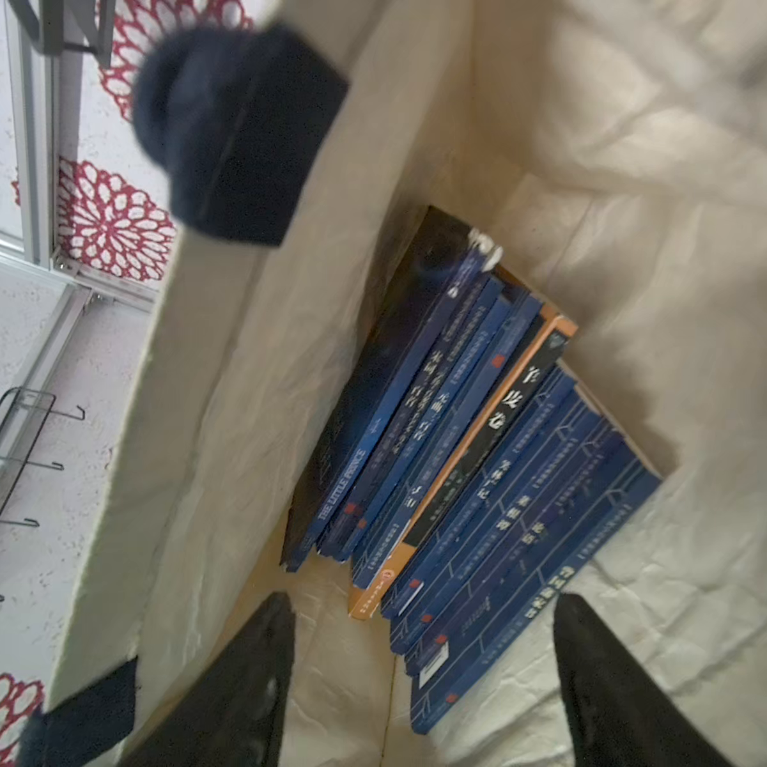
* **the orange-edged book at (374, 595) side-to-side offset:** left: 3.2 centimetres
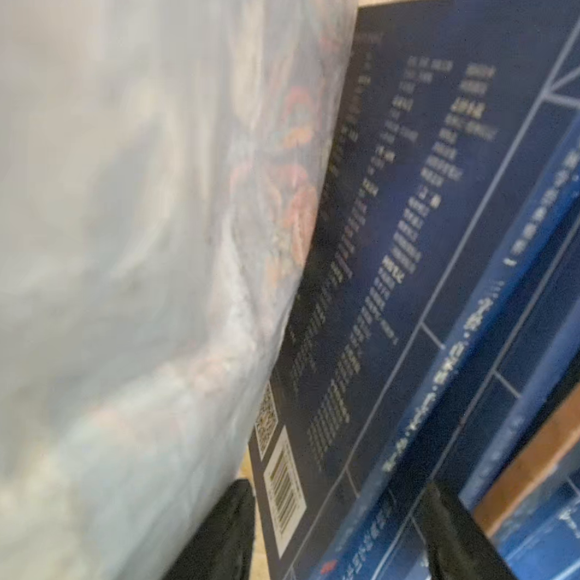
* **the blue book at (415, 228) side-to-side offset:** right: 1.8 centimetres
